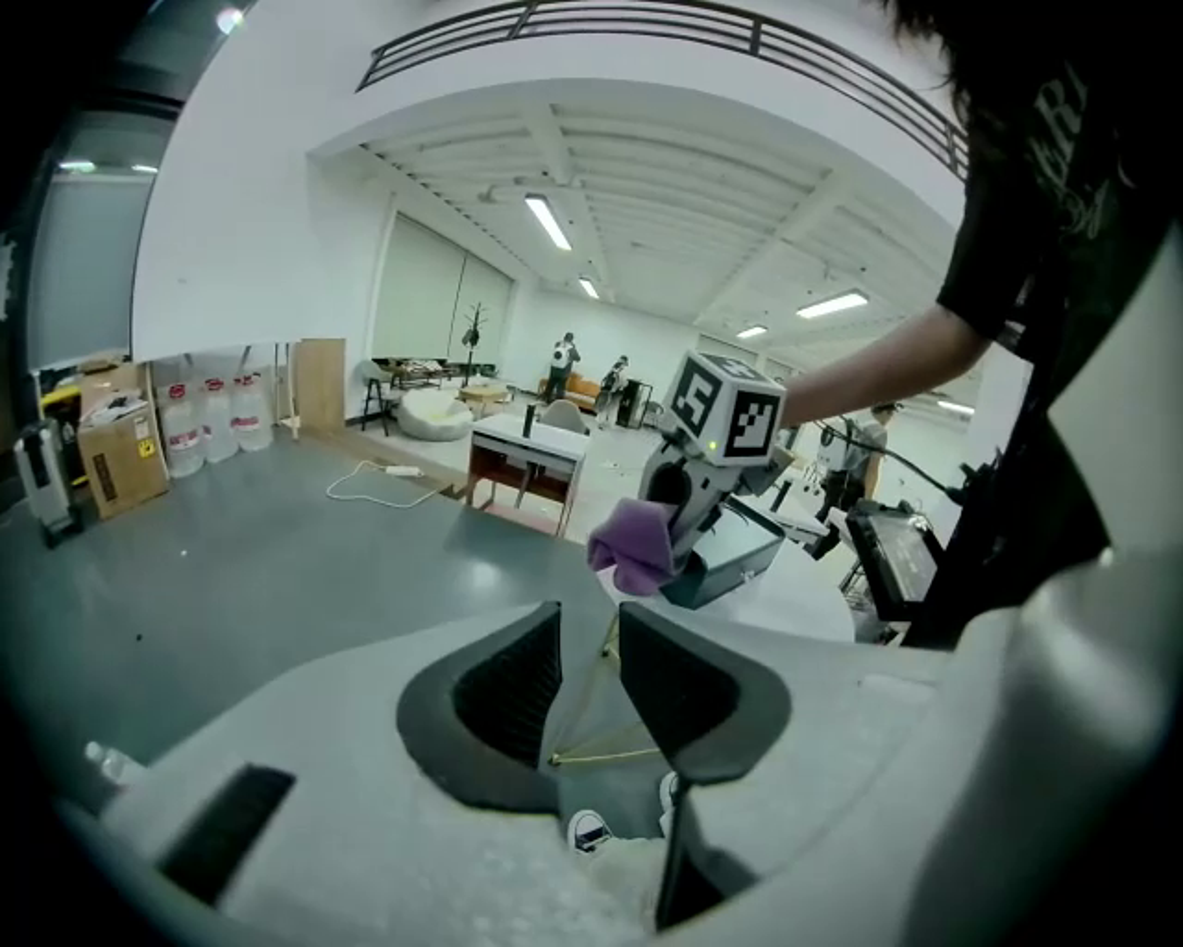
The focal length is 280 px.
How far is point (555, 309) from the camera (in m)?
5.079
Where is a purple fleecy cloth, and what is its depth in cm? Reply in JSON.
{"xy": [634, 537], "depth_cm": 24.2}
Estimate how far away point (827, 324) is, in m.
3.148
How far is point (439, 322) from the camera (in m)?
3.648
